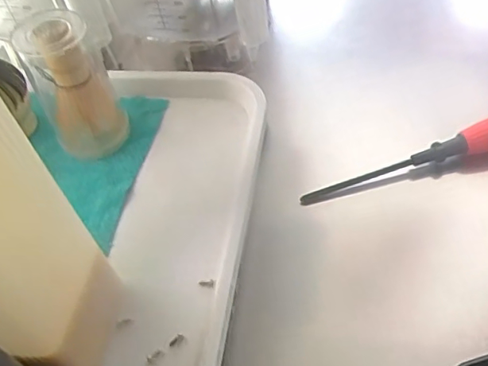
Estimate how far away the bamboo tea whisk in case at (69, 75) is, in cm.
41.4
